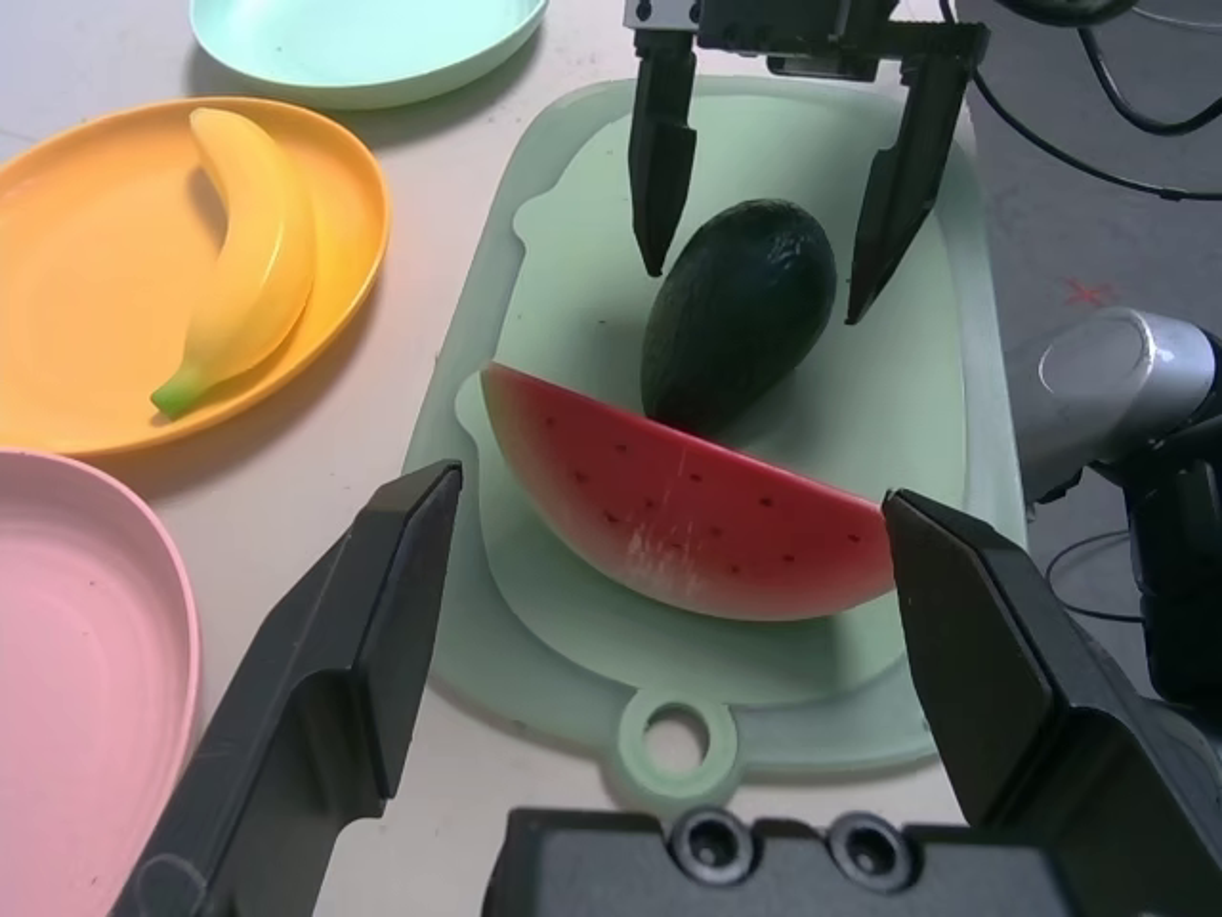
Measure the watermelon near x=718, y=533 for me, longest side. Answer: 11.0 cm
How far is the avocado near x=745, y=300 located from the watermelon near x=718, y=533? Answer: 8.0 cm
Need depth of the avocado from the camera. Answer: 24.0 cm
